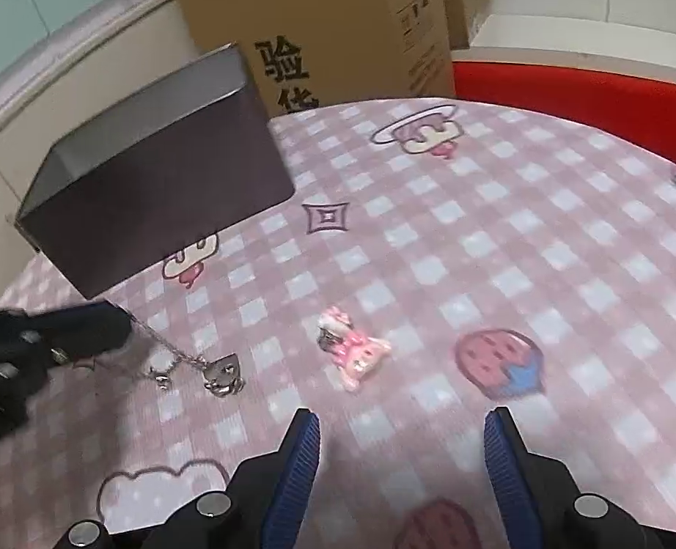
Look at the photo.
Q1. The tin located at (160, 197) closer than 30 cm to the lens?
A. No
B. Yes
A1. B

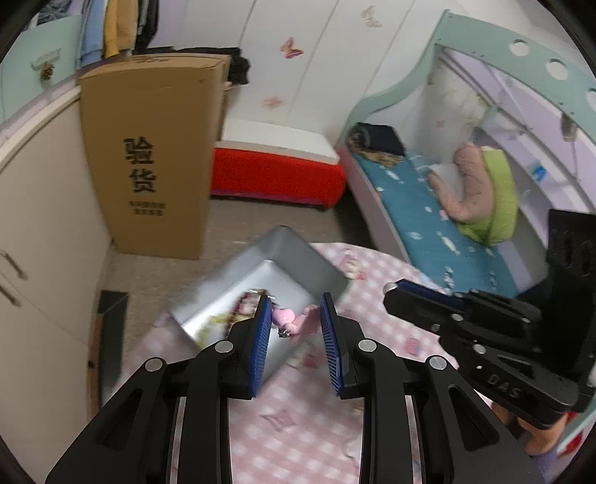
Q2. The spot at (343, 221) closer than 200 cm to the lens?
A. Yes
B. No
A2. A

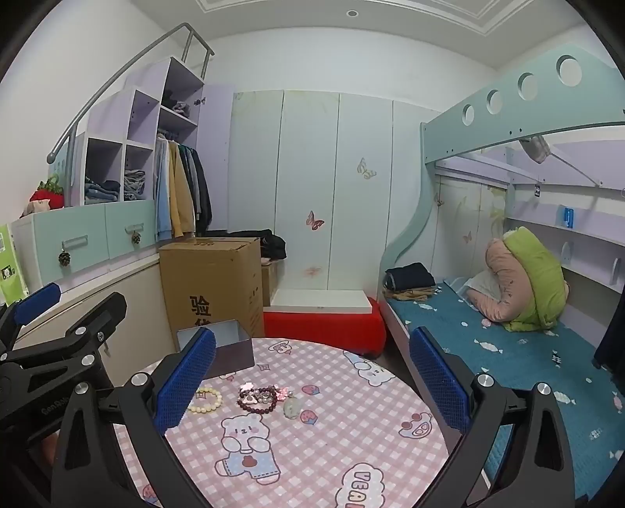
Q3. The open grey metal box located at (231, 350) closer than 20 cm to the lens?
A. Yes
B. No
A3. B

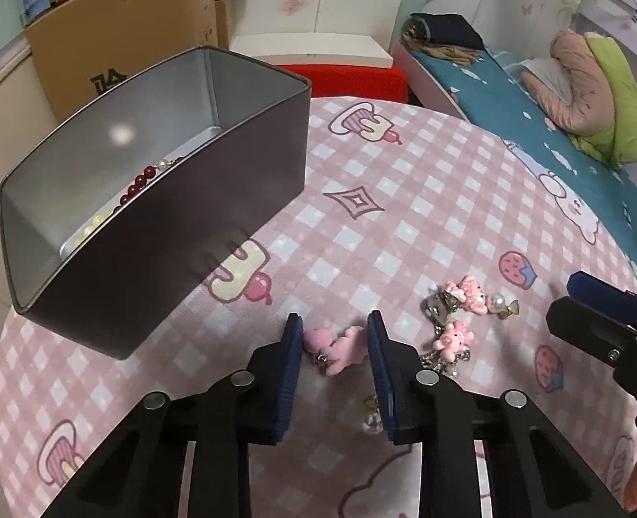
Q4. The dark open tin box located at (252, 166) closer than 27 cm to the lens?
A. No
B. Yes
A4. B

